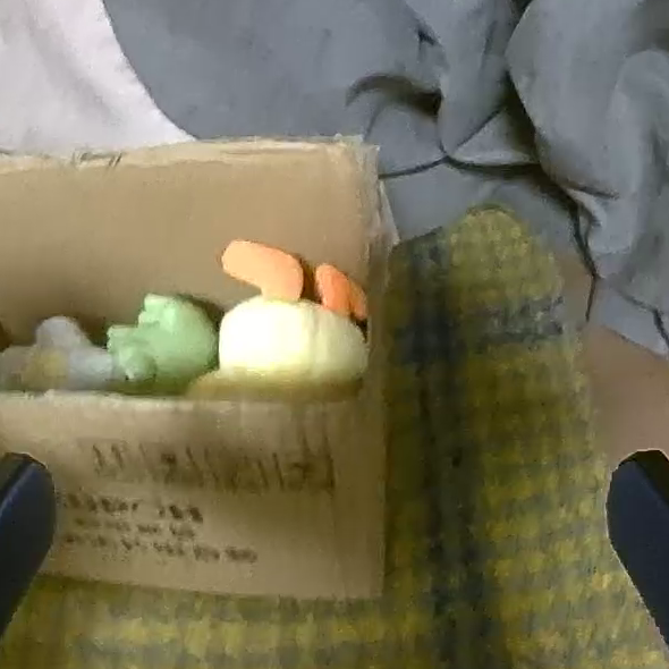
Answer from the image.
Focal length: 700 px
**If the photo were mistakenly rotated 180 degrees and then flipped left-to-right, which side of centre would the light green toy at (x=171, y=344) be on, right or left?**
Left

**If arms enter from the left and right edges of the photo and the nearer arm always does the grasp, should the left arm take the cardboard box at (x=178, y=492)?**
Yes

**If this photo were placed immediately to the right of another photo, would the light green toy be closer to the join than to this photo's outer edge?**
Yes

